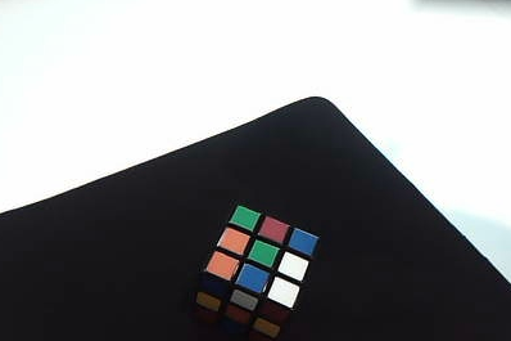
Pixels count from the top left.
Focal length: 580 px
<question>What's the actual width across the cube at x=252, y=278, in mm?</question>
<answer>56 mm</answer>
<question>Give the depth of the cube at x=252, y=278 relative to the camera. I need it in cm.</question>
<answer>33.2 cm</answer>
